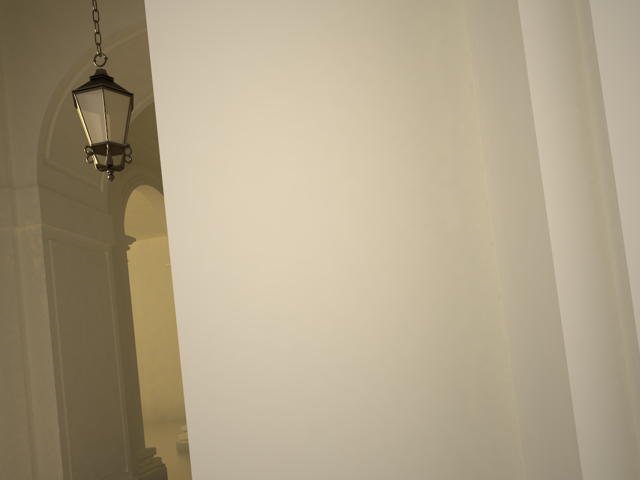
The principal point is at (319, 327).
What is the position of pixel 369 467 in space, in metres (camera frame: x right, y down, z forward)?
(0.08, 0.23, 0.90)

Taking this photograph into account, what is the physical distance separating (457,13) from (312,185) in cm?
36

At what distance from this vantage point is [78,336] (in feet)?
21.5

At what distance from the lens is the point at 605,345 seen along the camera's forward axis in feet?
1.65

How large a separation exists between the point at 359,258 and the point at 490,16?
0.39m

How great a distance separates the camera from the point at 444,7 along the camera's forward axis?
0.90m

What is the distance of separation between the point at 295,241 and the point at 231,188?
15cm

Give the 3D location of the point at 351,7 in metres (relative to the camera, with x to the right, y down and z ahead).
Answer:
(0.05, -0.54, 0.93)

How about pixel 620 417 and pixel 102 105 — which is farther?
pixel 102 105

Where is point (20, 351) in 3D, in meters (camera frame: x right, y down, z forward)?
(-3.29, 0.27, 6.02)

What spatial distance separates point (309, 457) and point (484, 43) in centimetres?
67

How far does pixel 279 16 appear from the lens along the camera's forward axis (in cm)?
95

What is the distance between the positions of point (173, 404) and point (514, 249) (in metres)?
19.9

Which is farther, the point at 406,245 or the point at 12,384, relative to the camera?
the point at 12,384

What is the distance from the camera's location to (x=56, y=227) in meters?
6.34

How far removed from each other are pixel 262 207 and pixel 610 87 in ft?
1.93

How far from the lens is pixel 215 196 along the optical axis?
96cm

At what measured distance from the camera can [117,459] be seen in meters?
7.03

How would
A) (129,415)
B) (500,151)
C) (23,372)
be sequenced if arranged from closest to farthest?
1. (500,151)
2. (23,372)
3. (129,415)

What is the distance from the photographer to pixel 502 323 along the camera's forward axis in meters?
0.87

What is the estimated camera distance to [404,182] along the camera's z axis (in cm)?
90

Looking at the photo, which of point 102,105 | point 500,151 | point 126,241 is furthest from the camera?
point 126,241

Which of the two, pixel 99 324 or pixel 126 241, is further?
pixel 126 241
